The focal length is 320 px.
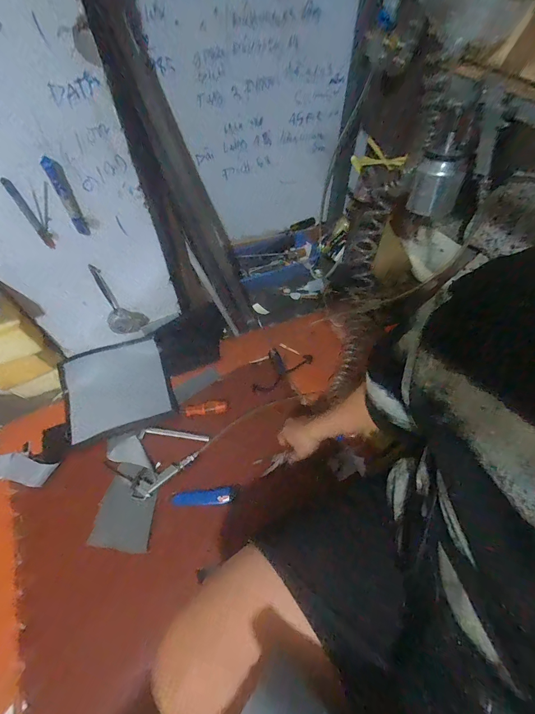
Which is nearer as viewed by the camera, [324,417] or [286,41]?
[324,417]

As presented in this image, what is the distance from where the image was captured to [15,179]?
52.9cm

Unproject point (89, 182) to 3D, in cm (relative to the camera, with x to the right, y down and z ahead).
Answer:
(-32.6, -31.9, 58.0)

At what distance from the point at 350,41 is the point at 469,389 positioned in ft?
2.917

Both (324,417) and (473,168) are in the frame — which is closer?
(324,417)

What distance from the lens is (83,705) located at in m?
0.532

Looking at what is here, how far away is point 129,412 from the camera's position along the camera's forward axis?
804 millimetres

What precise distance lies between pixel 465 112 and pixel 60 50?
2.656 ft

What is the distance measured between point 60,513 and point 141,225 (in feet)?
2.110

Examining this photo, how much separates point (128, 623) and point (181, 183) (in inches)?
37.25

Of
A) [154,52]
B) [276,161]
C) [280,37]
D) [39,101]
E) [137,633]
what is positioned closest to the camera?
[39,101]

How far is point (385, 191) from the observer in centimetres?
78.7

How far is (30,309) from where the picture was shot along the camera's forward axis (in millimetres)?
696

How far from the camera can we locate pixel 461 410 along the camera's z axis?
9.48 inches

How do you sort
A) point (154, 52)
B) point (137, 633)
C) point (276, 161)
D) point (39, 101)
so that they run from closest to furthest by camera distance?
point (39, 101) < point (137, 633) < point (154, 52) < point (276, 161)

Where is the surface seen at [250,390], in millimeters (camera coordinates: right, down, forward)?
(-45, 89, 833)

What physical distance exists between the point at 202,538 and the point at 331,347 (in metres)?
0.585

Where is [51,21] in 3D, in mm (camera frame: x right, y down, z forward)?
(-289, -450, 425)

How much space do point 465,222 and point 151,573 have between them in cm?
148.8

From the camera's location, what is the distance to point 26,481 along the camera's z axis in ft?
2.321

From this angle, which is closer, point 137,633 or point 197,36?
point 137,633

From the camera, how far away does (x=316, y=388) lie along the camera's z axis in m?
0.838

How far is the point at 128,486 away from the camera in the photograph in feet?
2.281
